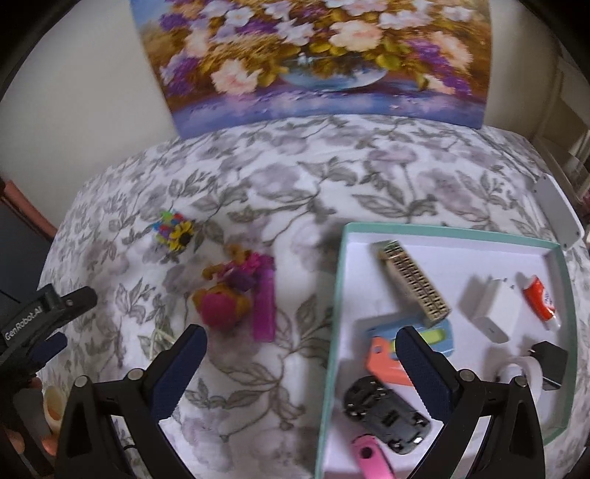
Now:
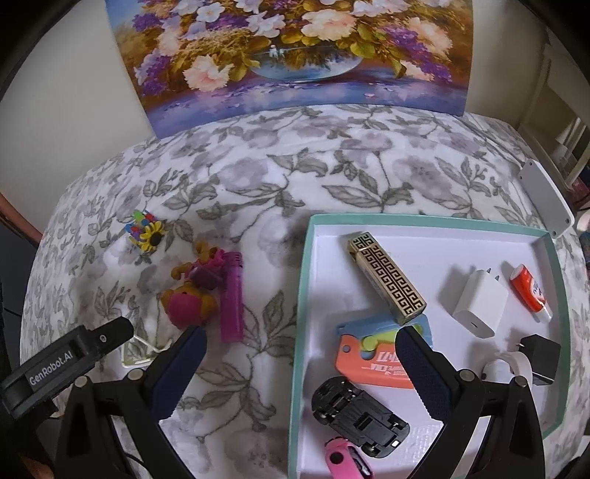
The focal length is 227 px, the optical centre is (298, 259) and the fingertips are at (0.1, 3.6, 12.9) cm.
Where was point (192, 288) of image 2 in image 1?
[226, 289]
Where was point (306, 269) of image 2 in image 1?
[341, 275]
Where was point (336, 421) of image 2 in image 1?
[366, 419]
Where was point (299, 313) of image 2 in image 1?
[334, 316]
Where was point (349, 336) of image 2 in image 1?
[380, 338]
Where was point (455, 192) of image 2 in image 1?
[475, 205]
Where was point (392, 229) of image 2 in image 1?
[418, 239]
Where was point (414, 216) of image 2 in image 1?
[438, 227]
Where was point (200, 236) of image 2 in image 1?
[231, 238]
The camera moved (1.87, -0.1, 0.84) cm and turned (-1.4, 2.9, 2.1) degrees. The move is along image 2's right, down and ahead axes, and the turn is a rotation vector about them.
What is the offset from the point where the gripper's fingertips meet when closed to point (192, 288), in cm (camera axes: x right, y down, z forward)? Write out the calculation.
Same point in image 1: (226, 289)
Lens distortion: too large to triangulate
Estimated depth ≈ 17.1 cm
Right of the camera ≈ -8.7 cm
Down from the camera ≈ 2.4 cm
Offset = (right, down, depth) − fingertips = (-8.7, 2.4, 17.1) − (0.1, 3.6, 12.9) = (-8.8, -1.2, 4.2) cm
Would closing now pinch that exact spot? no
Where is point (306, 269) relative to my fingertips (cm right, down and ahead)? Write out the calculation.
Same point in image 1: (341, 275)
Lens distortion: small
Without the rotation = (341, 275) rotated by (1.4, -2.9, -2.1) degrees = (330, 268)
Parallax in x = 330 − 306 = 24 px
Pixels from centre = 330 − 298 = 32 px
Depth = (focal length × move right − pixels from centre × move ahead) ÷ parallax = (227 × 1.87 − 32 × 0.84) ÷ 24 = (424.49 − 26.88) ÷ 24 = 397.61 ÷ 24 = 16.6 cm
Right of the camera = (x − centre x) × depth ÷ focal length = (306 − 298) × 16.6 ÷ 227 = 0.6 cm
Down from the camera = (y − centre y) × depth ÷ focal length = (269 − 259) × 16.6 ÷ 227 = 0.7 cm
Offset = (right, down, depth) − fingertips = (0.6, 0.7, 16.6) − (0.1, 3.6, 12.9) = (0.5, -2.9, 3.7) cm
Would closing now pinch that exact spot? no
